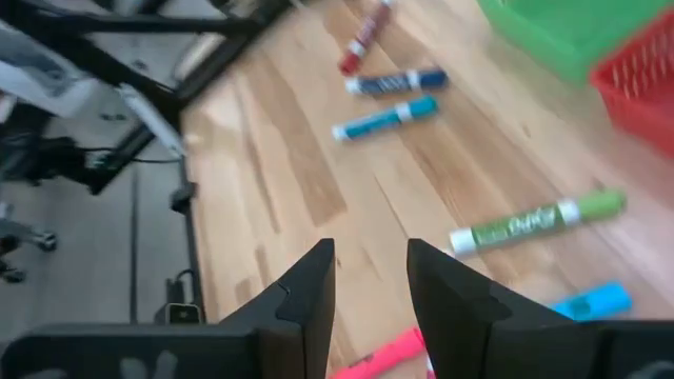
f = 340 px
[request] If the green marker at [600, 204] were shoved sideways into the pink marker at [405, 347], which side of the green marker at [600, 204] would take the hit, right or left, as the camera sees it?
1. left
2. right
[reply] 1
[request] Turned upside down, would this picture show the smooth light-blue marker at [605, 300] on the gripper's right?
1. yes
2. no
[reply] 2
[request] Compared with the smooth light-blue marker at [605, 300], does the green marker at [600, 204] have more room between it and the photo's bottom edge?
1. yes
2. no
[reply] 1
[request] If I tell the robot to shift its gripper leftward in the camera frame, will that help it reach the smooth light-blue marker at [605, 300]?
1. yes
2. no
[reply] 2
